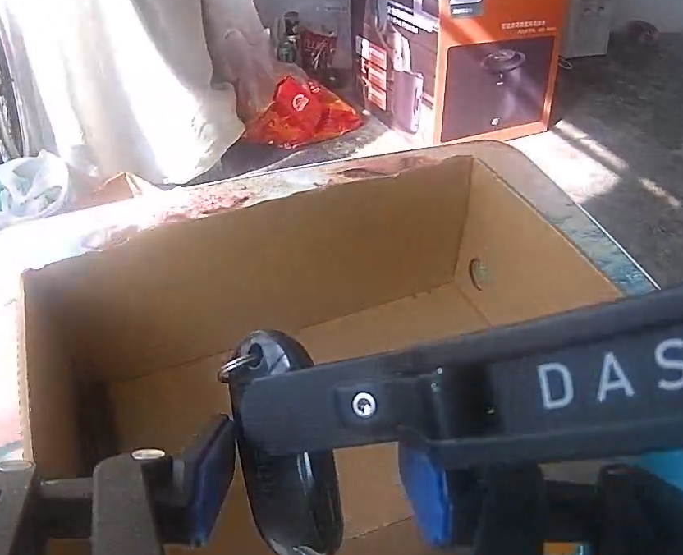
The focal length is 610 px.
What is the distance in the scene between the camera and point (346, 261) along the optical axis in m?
0.436

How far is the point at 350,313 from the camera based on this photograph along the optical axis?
46.9 cm

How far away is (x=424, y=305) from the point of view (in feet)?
1.556

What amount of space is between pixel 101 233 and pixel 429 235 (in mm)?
314

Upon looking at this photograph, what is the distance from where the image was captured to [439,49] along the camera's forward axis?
1.388 meters

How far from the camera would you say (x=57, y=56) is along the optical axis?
1.147 metres

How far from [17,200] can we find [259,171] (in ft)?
2.018

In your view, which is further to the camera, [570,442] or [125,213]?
[125,213]

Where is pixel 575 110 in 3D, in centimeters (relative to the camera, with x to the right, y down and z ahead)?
(75.7, -53.8, 183.7)

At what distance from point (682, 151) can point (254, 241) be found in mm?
1715

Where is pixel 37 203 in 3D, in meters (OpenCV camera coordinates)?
(-0.671, -0.166, 1.235)

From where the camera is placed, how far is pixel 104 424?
0.385 m

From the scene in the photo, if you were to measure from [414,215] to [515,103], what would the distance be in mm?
1306

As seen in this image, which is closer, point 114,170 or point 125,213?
point 125,213

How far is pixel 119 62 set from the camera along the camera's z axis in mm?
1219

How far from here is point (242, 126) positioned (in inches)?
59.23

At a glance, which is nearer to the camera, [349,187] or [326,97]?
[349,187]

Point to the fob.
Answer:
(292, 464)
